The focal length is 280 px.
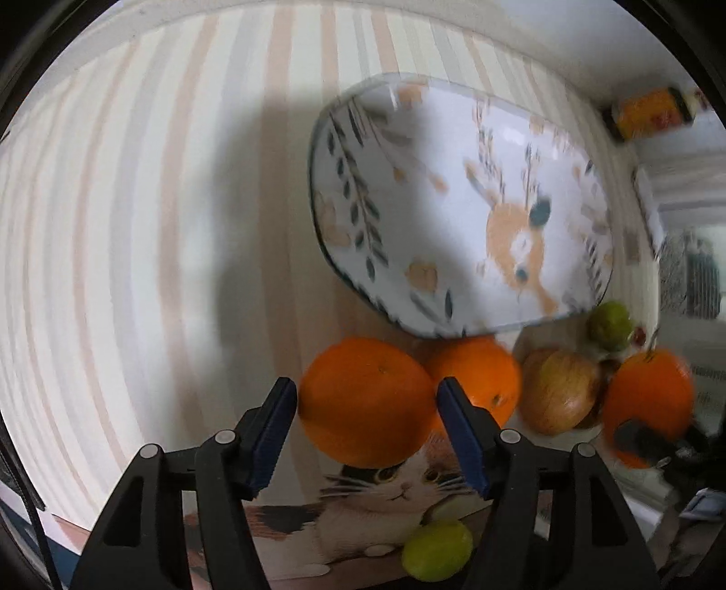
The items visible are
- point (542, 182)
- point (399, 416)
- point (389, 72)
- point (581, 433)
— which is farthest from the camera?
point (581, 433)

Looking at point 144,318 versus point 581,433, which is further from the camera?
point 581,433

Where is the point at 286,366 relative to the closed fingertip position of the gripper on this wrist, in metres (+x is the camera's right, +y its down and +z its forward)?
(-0.042, -0.003, 0.014)

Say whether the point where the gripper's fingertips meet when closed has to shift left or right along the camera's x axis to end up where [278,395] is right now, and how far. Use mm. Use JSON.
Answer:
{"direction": "left", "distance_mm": 31}

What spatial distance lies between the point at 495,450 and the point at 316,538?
182 mm

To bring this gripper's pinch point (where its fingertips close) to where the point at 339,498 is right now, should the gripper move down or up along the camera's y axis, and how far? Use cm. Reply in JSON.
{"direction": "down", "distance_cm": 9.7}

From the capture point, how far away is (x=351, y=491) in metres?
0.162

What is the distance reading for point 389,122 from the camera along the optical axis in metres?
0.132

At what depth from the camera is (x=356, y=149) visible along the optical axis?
0.130 metres

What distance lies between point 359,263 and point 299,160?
0.230 feet

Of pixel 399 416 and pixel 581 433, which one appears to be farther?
pixel 581 433

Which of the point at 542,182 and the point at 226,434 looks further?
the point at 542,182

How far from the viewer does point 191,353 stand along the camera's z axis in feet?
0.427

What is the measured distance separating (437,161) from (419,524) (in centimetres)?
27.6

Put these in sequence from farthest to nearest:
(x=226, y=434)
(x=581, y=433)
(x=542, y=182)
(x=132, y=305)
(x=581, y=433)
(x=542, y=182)
(x=132, y=305)
(x=226, y=434)

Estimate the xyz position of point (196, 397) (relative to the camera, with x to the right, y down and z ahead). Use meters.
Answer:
(-0.096, 0.051, 0.132)

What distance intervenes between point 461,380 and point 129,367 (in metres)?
0.189

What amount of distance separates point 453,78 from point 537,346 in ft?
0.743

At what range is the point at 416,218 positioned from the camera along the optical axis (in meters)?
0.148

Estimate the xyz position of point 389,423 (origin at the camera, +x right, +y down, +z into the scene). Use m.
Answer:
(0.009, 0.042, 0.096)

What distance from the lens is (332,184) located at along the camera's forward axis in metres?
0.122

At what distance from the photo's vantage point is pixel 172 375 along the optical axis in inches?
5.02

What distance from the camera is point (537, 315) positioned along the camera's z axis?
0.157 meters

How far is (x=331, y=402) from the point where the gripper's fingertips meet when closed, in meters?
0.035

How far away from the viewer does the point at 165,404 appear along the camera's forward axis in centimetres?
12.7

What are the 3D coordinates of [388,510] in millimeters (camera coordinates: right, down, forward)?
(18, 154, 171)

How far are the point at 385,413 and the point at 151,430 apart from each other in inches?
5.90
